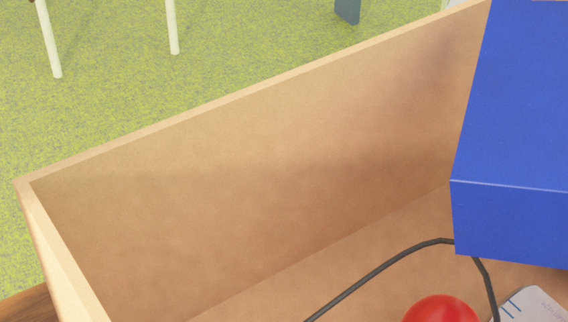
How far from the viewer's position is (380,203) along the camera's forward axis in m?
0.70

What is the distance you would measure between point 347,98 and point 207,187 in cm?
13.2

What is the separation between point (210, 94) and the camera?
2247mm

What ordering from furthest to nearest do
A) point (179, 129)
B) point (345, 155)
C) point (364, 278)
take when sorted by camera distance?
point (345, 155)
point (364, 278)
point (179, 129)

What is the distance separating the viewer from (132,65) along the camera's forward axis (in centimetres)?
235.6

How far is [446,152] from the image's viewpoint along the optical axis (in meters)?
0.72

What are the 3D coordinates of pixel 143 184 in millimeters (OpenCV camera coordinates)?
(-97, 16, 503)

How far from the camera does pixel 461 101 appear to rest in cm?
68.0

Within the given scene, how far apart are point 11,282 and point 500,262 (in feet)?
4.42

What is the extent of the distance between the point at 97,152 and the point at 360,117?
9.06 inches

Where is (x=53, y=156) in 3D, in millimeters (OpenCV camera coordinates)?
(-644, -12, 2035)

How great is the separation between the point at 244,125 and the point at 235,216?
90 millimetres

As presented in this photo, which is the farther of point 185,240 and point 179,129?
point 185,240

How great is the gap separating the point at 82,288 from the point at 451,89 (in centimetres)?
39.6

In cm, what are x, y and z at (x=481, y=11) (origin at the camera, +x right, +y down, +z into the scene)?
(16.7, -12.6, 61.4)

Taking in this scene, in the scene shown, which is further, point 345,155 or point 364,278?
point 345,155

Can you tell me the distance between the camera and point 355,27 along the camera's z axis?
99.85 inches

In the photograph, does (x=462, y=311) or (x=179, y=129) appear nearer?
(x=179, y=129)

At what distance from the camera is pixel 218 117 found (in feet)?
1.66

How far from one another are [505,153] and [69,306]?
0.29 m

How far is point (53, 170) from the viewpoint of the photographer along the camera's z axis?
0.45 m

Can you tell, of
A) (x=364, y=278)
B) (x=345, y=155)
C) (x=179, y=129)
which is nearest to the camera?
(x=179, y=129)

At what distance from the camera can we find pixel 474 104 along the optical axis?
0.51m
